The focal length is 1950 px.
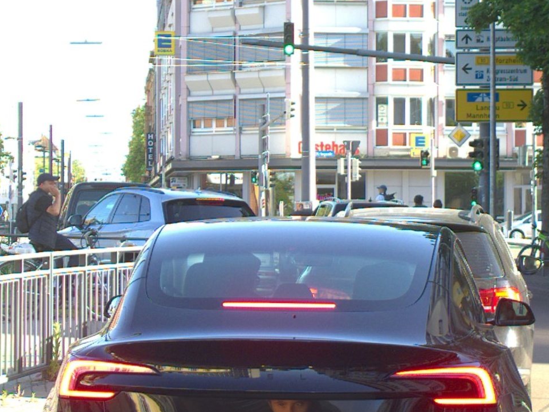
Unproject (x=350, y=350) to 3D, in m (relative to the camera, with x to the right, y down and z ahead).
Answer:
(0.26, 0.48, 6.63)

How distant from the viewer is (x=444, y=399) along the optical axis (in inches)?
263

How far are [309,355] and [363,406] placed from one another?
0.25 m

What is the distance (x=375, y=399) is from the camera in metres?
6.66

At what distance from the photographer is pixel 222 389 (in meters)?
6.63

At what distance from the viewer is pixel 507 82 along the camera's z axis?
161 feet

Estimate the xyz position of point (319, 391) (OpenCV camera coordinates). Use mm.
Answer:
(152, 619, 6580)

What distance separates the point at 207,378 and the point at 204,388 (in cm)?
10

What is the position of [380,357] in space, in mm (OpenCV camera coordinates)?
(360, 510, 6642)

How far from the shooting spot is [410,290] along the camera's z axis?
23.6 ft

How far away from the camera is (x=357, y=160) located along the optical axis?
3010 inches

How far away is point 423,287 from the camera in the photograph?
22.0 ft

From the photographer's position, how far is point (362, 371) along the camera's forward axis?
6.57 metres

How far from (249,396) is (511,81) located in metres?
42.9

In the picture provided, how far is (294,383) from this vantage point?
654 centimetres
